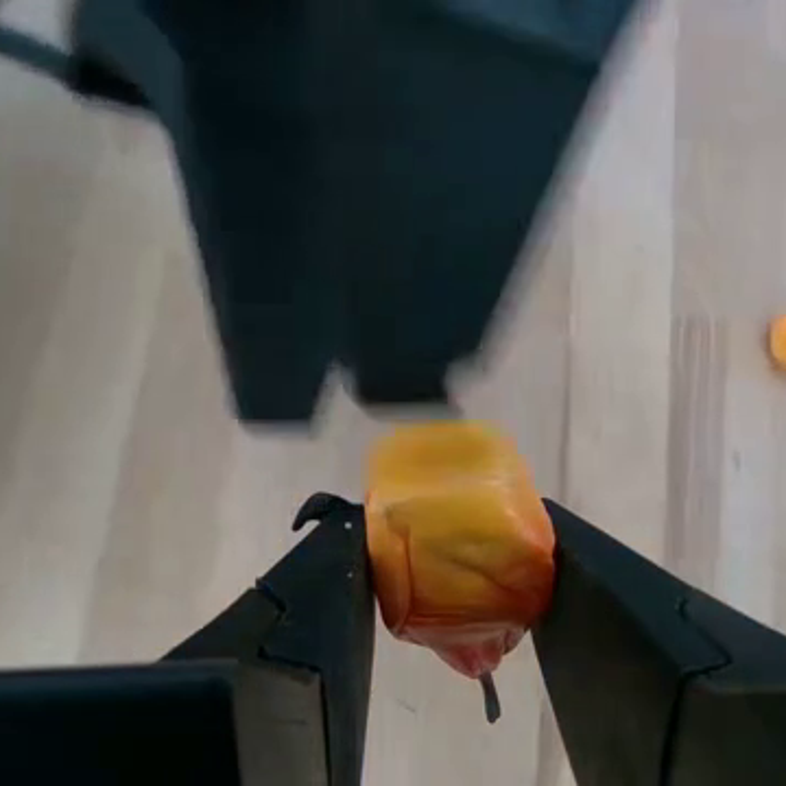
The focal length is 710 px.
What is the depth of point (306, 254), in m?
0.100
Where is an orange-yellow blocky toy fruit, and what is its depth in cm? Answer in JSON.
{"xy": [455, 536], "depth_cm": 8.1}
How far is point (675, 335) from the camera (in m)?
0.323
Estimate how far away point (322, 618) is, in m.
0.068
